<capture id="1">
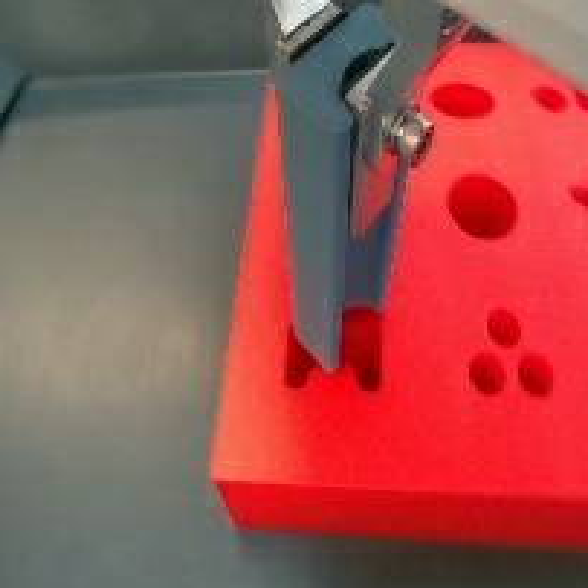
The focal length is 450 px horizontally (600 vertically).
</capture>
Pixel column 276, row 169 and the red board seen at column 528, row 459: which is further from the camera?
pixel column 276, row 169

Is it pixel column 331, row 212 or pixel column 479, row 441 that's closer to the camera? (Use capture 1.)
pixel column 331, row 212

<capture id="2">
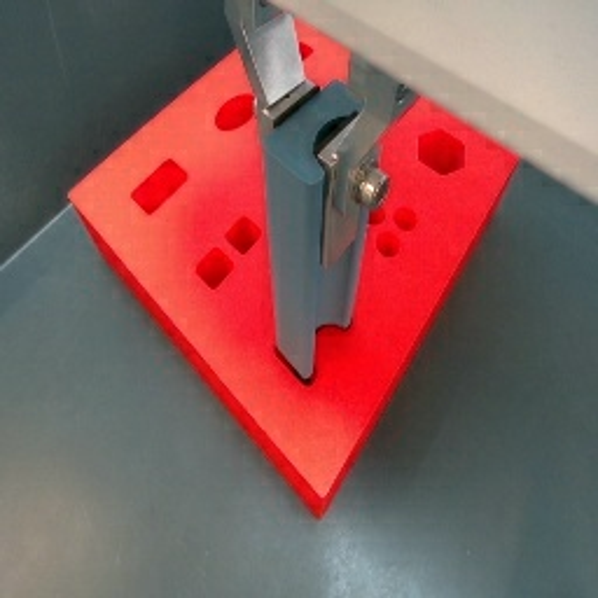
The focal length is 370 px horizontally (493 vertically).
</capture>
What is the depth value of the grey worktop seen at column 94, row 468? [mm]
220

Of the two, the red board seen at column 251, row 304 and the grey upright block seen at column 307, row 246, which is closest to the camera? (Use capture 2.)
grey upright block

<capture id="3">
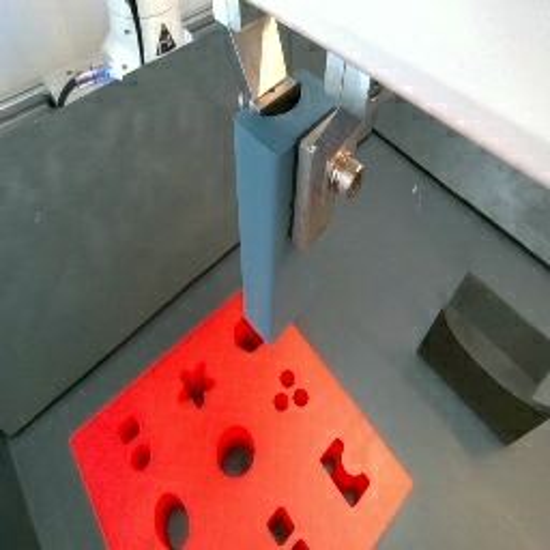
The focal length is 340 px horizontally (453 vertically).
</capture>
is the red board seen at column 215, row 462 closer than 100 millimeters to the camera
no

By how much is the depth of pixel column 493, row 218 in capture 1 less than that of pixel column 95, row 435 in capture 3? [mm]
70

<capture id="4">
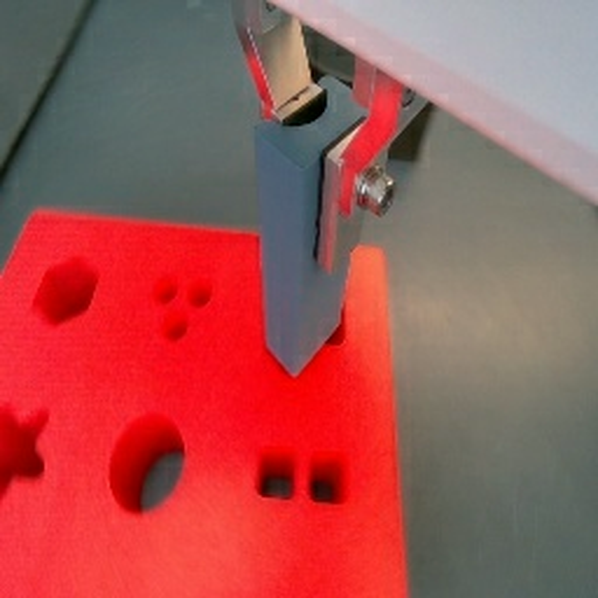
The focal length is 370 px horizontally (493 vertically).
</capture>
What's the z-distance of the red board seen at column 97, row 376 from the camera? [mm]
189

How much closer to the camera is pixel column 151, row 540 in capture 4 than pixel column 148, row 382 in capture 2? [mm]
82

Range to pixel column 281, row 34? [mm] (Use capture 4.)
112

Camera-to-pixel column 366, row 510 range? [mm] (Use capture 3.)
292

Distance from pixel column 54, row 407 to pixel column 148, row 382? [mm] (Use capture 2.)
61

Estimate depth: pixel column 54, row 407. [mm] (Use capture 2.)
237

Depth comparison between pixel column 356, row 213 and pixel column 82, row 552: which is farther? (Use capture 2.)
pixel column 82, row 552

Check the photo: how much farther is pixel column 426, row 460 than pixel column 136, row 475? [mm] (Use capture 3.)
59

